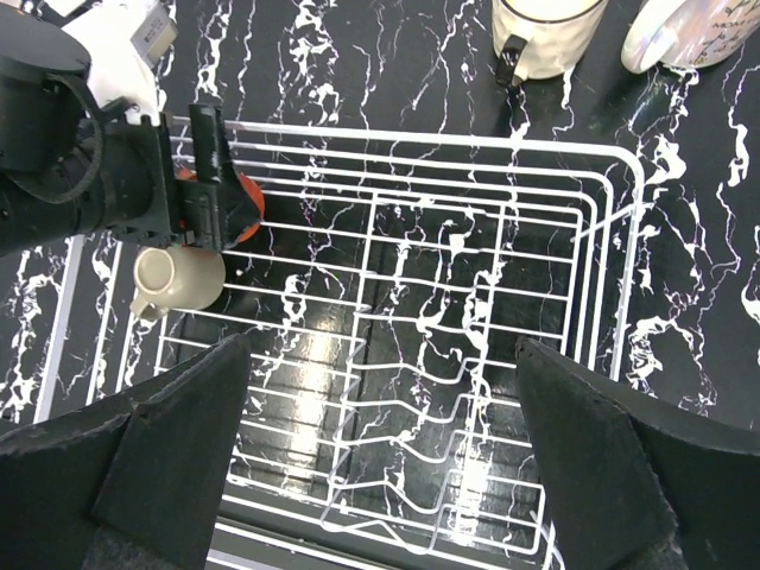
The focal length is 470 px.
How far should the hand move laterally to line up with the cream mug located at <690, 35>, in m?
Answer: Roughly 0.235m right for the cream mug located at <690, 35>.
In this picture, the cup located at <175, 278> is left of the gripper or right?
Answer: For the cup located at <175, 278>, it's left.
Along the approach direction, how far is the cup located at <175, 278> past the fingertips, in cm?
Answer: The cup located at <175, 278> is 17.1cm ahead.
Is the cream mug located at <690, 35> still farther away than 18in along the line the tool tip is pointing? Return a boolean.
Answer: false
